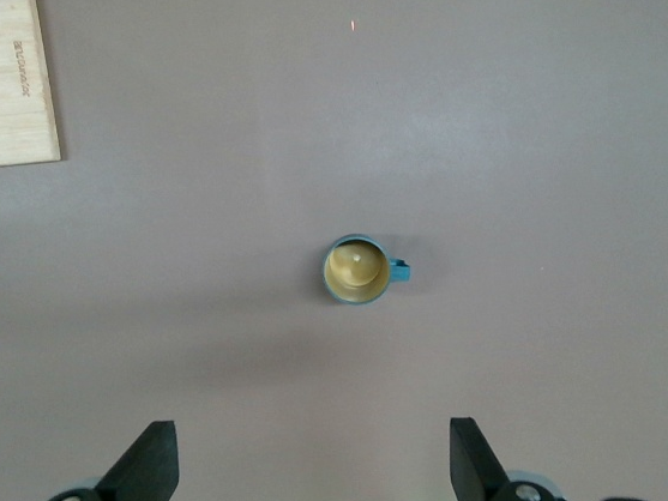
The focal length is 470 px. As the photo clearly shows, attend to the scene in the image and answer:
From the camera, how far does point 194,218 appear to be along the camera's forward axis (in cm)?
64.7

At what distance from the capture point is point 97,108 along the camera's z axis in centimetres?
63.8

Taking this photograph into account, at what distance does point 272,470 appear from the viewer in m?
0.682

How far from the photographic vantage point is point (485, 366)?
64.8 cm

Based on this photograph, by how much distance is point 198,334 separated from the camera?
665 mm

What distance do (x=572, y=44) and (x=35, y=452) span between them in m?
0.956

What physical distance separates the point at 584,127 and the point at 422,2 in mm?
269

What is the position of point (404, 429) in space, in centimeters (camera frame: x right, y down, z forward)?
(10.3, 26.0, 66.5)

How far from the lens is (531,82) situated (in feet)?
1.981

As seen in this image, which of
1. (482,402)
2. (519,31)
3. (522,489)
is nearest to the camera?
(522,489)

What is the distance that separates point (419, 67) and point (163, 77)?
1.119 feet

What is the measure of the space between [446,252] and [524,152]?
16.8cm

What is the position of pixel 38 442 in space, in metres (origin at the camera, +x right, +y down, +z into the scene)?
(-0.442, 0.289, 0.695)

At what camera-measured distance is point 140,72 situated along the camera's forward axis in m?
0.630

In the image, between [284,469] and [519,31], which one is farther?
[284,469]

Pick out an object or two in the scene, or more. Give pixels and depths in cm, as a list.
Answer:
- cup (357, 271): 63.2 cm

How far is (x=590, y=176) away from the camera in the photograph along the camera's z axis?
61.3 cm
